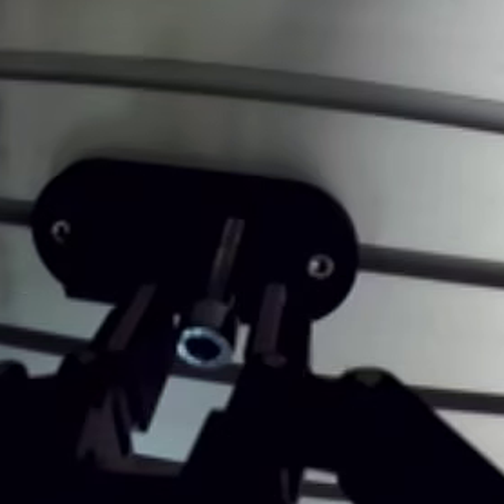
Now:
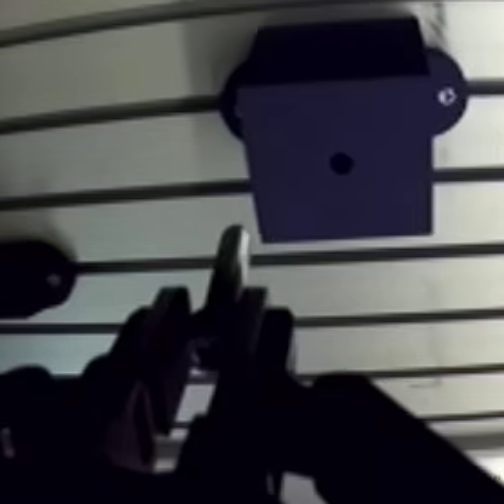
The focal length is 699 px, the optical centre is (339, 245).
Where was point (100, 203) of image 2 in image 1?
[476, 132]
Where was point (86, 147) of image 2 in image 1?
[500, 12]
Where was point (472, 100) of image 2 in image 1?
out of view
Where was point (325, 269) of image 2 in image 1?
out of view
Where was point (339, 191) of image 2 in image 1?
out of view
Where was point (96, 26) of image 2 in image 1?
out of view
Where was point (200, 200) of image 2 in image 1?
out of view
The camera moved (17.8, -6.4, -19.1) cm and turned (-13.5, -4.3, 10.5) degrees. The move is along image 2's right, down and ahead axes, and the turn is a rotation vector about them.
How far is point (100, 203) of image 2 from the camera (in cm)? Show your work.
Match in image 1: (476, 132)
Lens distortion: too large to triangulate
Estimated depth ≈ 37.6 cm
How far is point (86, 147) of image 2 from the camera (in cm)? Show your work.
Match in image 1: (500, 12)
Lens distortion: too large to triangulate
Estimated depth ≈ 35.4 cm
